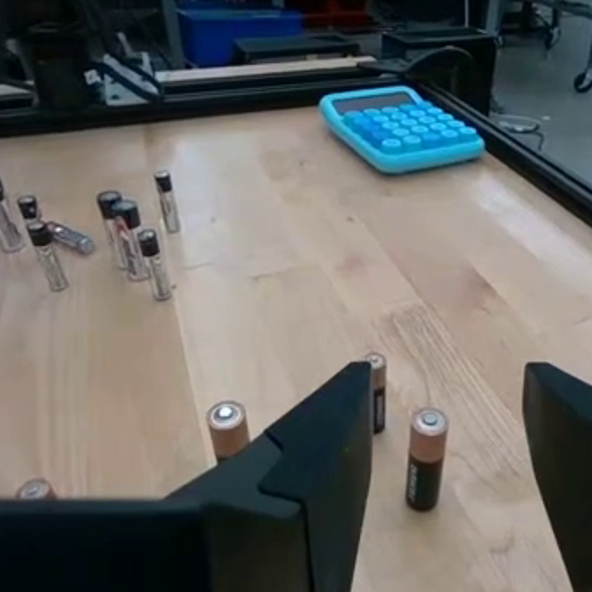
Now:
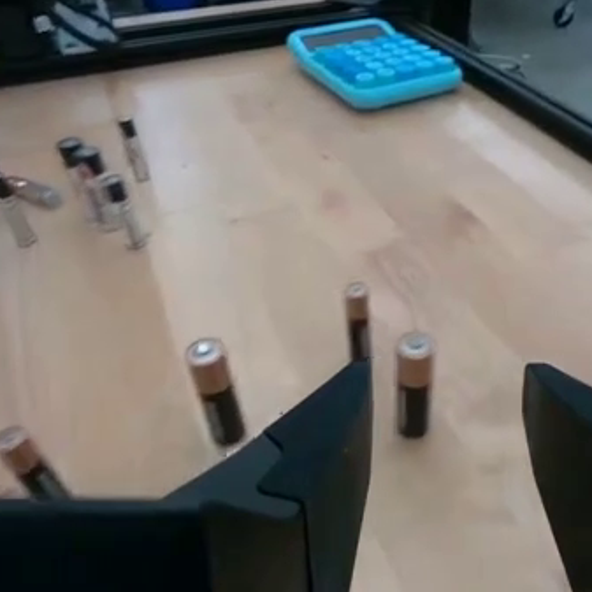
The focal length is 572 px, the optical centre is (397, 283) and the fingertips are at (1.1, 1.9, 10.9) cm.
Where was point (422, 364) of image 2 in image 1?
[435, 440]
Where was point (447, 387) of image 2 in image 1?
[457, 462]
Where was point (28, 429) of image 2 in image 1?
[50, 480]
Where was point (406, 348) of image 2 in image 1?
[421, 424]
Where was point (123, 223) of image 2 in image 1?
[152, 274]
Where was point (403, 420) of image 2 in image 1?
[412, 493]
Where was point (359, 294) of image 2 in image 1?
[377, 365]
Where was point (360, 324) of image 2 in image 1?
[378, 393]
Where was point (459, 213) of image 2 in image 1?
[477, 283]
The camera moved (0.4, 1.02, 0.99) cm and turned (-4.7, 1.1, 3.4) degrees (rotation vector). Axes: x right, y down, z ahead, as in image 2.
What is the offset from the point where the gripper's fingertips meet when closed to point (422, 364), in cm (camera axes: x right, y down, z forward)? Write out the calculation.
In image 1: (435, 440)
Lens distortion: small
With the camera's turn undone = (435, 440) rotated by (4.7, -1.1, -3.4) degrees = (431, 388)
Parallax in y = 388 - 364 = 24 px
Pixels from centre = 388 - 283 = 105 px
Depth = (focal length × move down - pixels from centre × move ahead) / parallax = (572 × 1.02 - 105 × 0.99) / 24 = (583.44 - 103.95) / 24 = 479.49 / 24 = 20.0 cm
Right of the camera = (x - centre x) × depth / focal length = (422 - 397) × 20.0 / 572 = 0.9 cm
Down from the camera = (y - centre y) × depth / focal length = (364 - 283) × 20.0 / 572 = 2.8 cm
Offset = (right, down, depth) - fingertips = (0.9, 2.8, 20.0) - (1.1, 1.9, 10.9) = (-0.2, 0.9, 9.1) cm
If I closed now, would that point be between the fingertips? no
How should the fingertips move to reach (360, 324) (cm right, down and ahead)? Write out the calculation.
In image 1: (378, 393)
Lens distortion: small
With the camera's turn undone = (378, 393) rotated by (4.7, -1.1, -3.4) degrees = (372, 346)
Parallax in y = 346 - 324 = 22 px
Pixels from centre = 346 - 283 = 63 px
Depth = (focal length × move down - pixels from centre × move ahead) / parallax = (572 × 1.02 - 63 × 0.99) / 22 = (583.44 - 62.37) / 22 = 521.07 / 22 = 23.7 cm
Right of the camera = (x - centre x) × depth / focal length = (360 - 397) × 23.7 / 572 = -1.5 cm
Down from the camera = (y - centre y) × depth / focal length = (324 - 283) × 23.7 / 572 = 1.7 cm
Offset = (right, down, depth) - fingertips = (-1.5, 1.7, 23.7) - (1.1, 1.9, 10.9) = (-2.6, -0.2, 12.8) cm
If I closed now, would that point be between the fingertips? no
